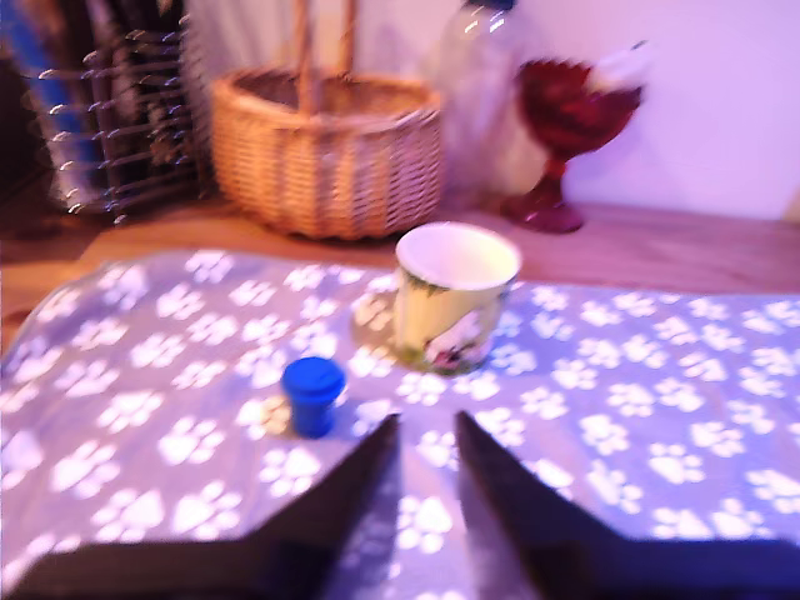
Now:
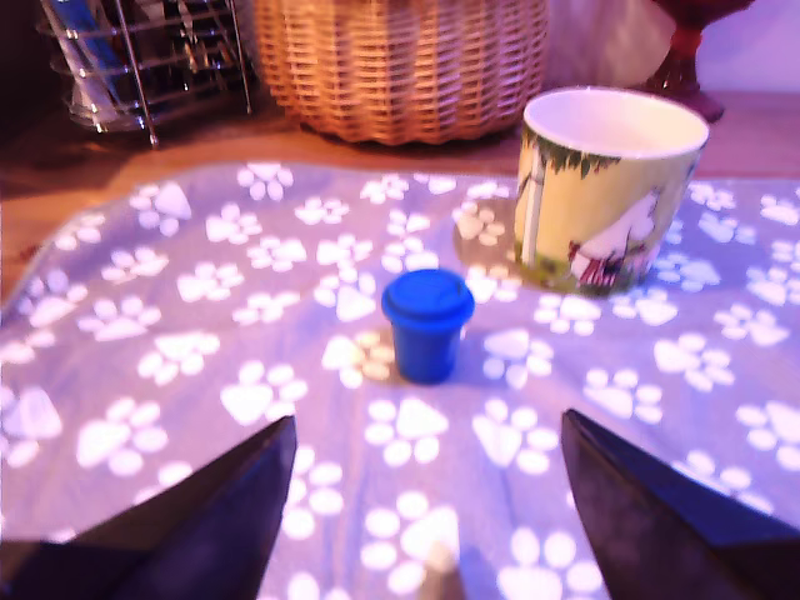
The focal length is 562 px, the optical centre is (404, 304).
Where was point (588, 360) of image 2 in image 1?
[427, 424]
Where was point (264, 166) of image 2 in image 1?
[209, 253]
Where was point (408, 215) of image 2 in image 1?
[320, 301]
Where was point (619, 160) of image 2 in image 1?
[449, 290]
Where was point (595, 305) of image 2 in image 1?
[443, 383]
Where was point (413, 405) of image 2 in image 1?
[298, 453]
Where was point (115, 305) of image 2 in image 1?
[83, 368]
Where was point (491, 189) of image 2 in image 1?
[387, 283]
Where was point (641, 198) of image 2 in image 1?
[467, 313]
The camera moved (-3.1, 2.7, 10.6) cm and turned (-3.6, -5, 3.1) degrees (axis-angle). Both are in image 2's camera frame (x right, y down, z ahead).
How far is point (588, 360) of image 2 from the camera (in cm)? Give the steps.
Same point in image 1: (427, 424)
Lens distortion: small
With the camera's turn undone = (427, 424) rotated by (3.6, 5, -3.1) degrees = (481, 386)
Disparity in x = 481 − 588 = -107 px
Pixels from centre = 481 − 404 = 77 px
Depth = (focal length × move right − pixels from centre × move ahead) / disparity = (562 × (-3.1) − 77 × 10.6) / (-107) = (-1742.2 − 816.2) / (-107) = -2558.4 / (-107) = 23.9 cm
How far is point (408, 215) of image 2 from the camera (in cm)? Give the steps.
Same point in image 1: (320, 301)
Lens distortion: small
With the camera's turn undone = (320, 301) rotated by (3.6, 5, -3.1) degrees = (368, 269)
Disparity in y = 269 − 215 = 54 px
Pixels from centre = 269 − 304 = -35 px
Depth = (focal length × move down − pixels from centre × move ahead) / disparity = (562 × 2.7 − (-35) × 10.6) / 54 = (1517.4 − (-371)) / 54 = 1888.4 / 54 = 35.0 cm
